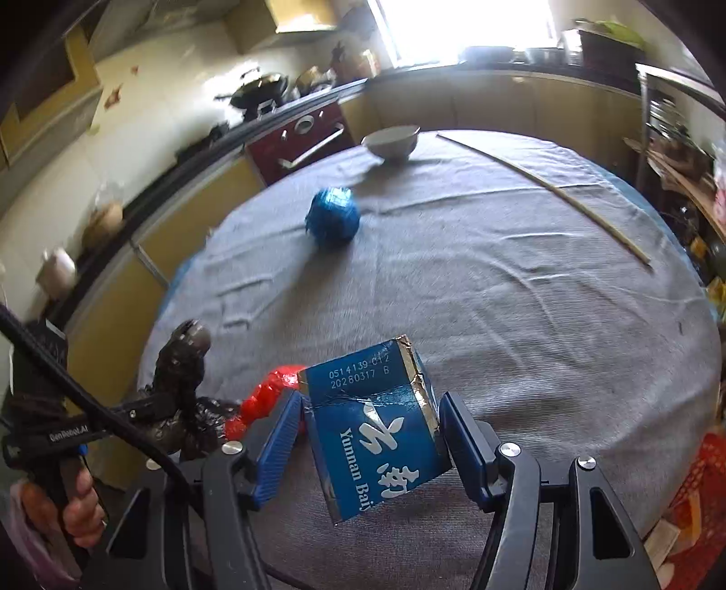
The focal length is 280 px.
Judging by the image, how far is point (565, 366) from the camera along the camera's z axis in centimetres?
17.1

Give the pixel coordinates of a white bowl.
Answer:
(391, 141)

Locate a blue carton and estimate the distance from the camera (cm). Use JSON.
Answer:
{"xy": [377, 421], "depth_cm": 10.8}

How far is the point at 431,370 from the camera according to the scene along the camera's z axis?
0.21m

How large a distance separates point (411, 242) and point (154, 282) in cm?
58.9

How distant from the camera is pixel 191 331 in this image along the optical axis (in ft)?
0.65

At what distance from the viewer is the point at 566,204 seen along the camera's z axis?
28.1cm

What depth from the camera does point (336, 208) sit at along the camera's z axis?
1.005 feet

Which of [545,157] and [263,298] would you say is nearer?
[263,298]

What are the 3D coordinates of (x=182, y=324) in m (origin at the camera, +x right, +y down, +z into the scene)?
(-0.160, 0.004, 0.203)

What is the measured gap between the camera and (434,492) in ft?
0.50

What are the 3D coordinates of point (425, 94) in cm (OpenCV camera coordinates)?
(29.9, -116.0, 106.1)

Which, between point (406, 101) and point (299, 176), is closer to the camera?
point (299, 176)

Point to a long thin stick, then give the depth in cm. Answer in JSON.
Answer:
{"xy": [578, 206], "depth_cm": 26.9}

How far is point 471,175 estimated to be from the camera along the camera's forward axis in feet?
1.25

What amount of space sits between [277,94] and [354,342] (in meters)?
1.28

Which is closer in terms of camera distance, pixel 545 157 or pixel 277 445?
pixel 277 445

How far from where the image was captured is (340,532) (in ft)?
0.49

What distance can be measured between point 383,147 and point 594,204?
38.1cm

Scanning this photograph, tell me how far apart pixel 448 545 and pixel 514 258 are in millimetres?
258
